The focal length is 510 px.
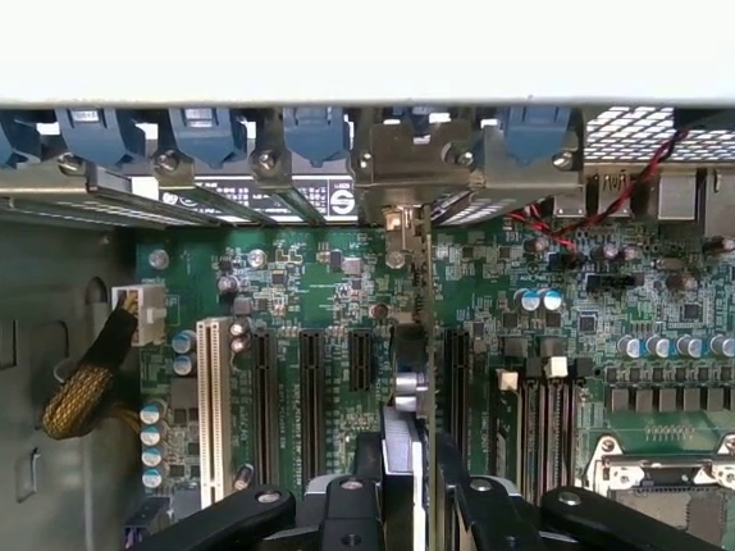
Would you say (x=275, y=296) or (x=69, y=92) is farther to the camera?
(x=275, y=296)

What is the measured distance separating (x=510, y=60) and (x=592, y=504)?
84 millimetres

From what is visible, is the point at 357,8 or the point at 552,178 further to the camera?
the point at 552,178

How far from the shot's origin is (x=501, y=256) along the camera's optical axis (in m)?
0.215

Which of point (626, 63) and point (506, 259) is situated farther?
point (506, 259)

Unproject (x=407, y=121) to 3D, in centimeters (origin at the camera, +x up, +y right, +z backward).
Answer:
(3.1, 0.8, -10.2)

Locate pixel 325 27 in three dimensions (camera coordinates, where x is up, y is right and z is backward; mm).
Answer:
(30, -5, -62)

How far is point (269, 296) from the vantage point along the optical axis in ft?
0.704

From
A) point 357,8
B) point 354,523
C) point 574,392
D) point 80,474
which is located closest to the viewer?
point 357,8

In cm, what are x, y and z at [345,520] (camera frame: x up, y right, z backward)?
(-4.3, -0.4, -8.8)

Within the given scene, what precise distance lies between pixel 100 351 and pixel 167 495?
3.68 inches

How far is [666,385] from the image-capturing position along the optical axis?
216 millimetres

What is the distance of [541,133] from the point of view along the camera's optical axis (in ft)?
0.304

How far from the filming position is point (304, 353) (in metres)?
0.210

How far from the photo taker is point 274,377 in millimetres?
213

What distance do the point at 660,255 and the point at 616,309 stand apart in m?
0.030

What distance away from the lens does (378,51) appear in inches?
2.44

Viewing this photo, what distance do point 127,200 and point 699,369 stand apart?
0.759ft

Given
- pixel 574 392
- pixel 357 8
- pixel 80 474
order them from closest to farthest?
1. pixel 357 8
2. pixel 80 474
3. pixel 574 392

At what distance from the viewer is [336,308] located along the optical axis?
21.5cm

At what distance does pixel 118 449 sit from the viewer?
0.207 m

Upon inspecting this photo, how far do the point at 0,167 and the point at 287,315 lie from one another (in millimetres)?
128

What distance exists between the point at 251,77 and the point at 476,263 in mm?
166
